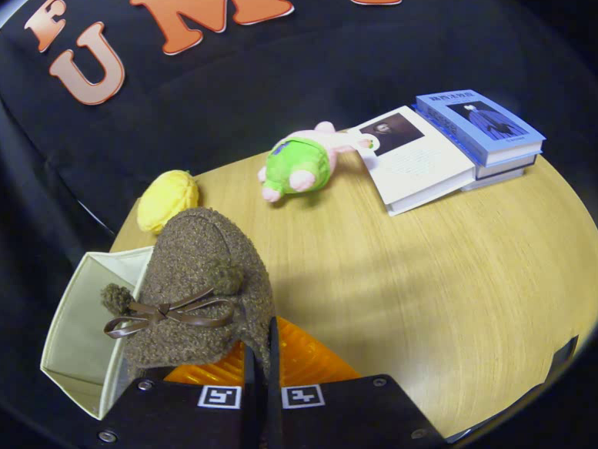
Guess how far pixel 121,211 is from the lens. 36.0 in.
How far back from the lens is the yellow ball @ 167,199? 19.0 in.
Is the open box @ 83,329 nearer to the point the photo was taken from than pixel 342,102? Yes.
